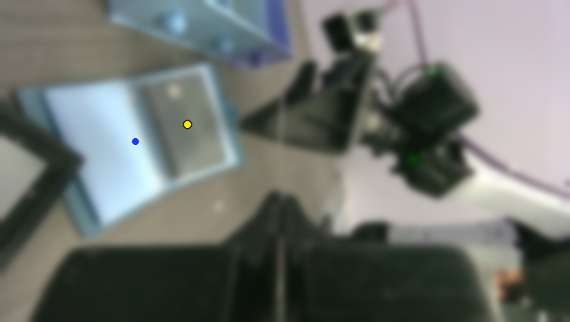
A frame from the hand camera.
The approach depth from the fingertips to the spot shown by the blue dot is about 0.079m.
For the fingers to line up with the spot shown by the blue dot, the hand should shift 0.116m left.
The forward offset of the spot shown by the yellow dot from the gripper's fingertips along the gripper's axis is 0.107m.
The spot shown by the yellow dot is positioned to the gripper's left.
